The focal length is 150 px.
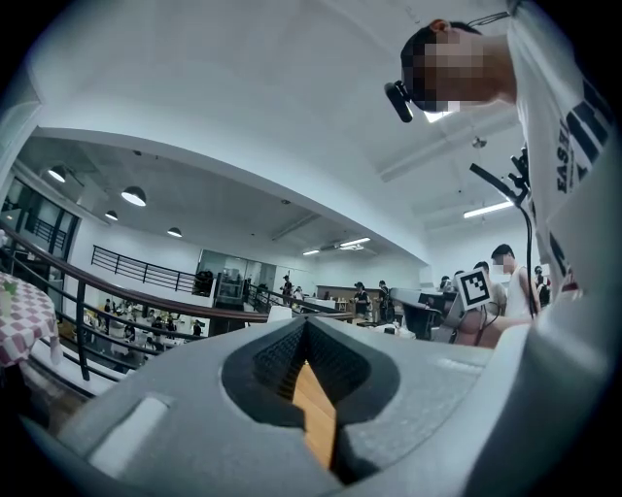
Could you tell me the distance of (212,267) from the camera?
5.26 meters

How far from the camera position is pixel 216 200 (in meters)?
4.14

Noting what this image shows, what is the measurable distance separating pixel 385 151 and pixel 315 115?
1378 millimetres

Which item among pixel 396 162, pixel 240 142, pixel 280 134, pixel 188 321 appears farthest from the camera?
pixel 188 321

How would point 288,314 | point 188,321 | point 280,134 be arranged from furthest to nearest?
point 188,321 → point 280,134 → point 288,314

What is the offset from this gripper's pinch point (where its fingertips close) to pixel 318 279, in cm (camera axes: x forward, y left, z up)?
(650.8, -44.2, -144.0)

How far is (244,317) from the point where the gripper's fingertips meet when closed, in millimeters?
1155

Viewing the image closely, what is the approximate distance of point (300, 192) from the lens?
146.3 cm

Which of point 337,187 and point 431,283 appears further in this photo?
point 431,283

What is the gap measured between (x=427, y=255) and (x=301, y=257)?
467.6 centimetres

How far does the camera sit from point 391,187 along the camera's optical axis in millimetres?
2808

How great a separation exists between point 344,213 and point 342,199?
20.0cm

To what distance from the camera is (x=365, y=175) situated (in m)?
2.34

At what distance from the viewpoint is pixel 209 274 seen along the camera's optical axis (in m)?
5.17

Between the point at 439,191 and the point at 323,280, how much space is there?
530.0 cm

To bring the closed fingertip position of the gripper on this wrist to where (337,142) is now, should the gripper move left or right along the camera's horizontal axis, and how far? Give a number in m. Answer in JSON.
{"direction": "right", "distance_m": 0.461}

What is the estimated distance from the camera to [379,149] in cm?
218.8

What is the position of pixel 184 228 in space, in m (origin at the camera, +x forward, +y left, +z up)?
(4.549, 4.666, 0.678)

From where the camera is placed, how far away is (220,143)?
106.7cm

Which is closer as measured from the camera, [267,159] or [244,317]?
[244,317]

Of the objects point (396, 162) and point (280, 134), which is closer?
point (280, 134)

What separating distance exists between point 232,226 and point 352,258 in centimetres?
499.9

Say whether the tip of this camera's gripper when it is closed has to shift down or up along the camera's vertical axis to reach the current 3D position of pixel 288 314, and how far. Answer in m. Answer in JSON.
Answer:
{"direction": "down", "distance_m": 0.324}

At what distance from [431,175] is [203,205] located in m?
6.47

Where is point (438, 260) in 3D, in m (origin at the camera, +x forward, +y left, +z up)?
(3.475, -3.819, -0.413)

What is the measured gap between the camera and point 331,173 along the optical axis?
186.0cm

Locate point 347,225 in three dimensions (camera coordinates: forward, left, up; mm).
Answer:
(2006, -546, 294)
